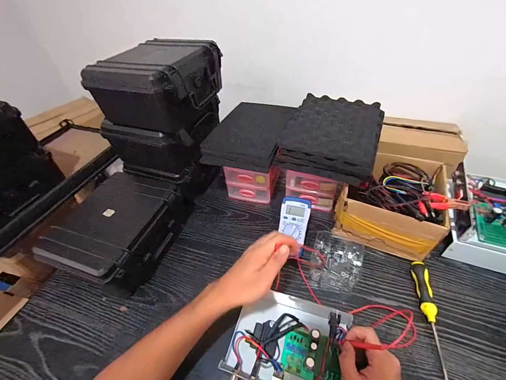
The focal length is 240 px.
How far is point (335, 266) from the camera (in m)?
0.539
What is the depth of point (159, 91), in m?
0.523
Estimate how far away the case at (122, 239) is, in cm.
60.7
